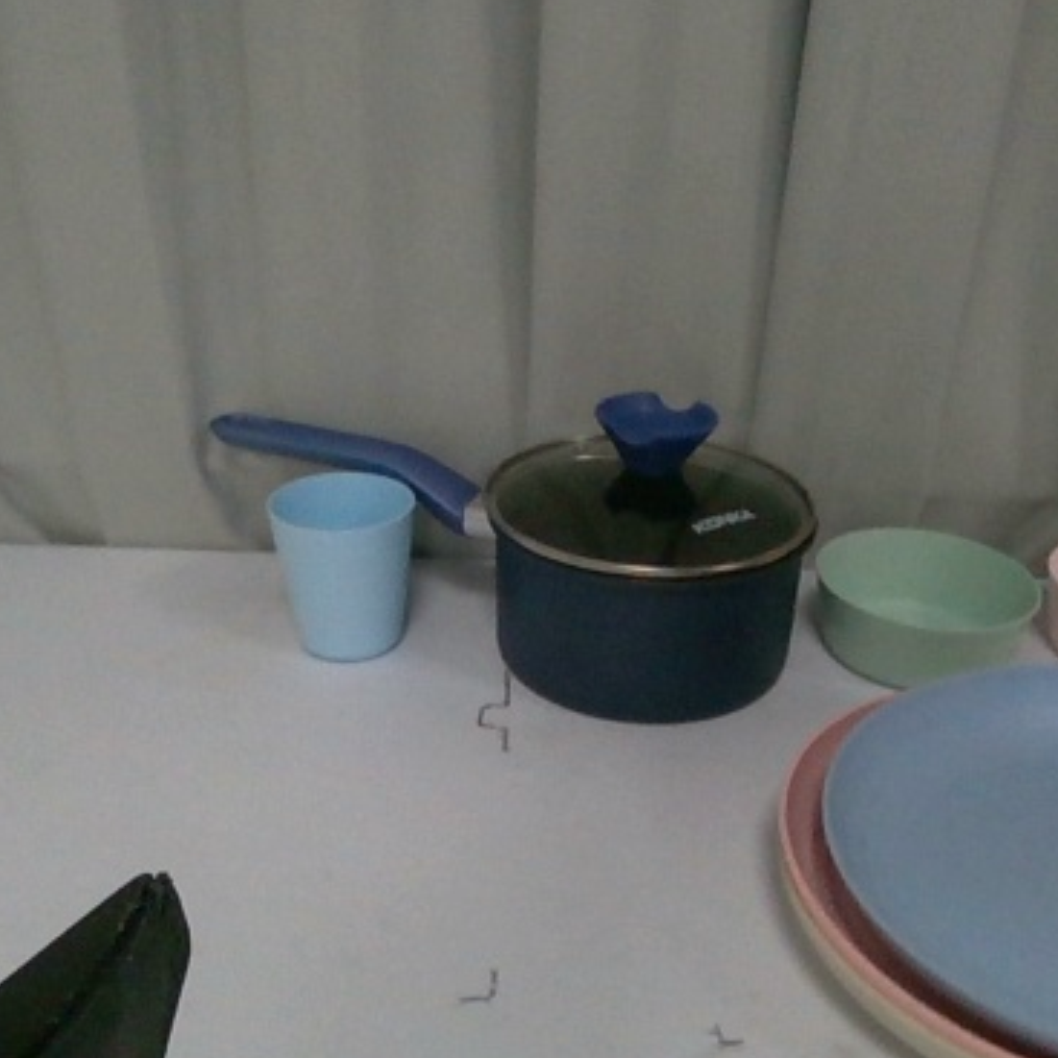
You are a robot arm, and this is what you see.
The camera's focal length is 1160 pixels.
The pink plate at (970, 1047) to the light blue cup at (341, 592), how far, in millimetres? 366
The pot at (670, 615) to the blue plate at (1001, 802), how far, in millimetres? 167
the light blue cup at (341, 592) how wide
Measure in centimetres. 6.4
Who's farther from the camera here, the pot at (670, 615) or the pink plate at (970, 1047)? pot
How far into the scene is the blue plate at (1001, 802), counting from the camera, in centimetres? 50.1
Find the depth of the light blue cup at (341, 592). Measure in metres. 0.597
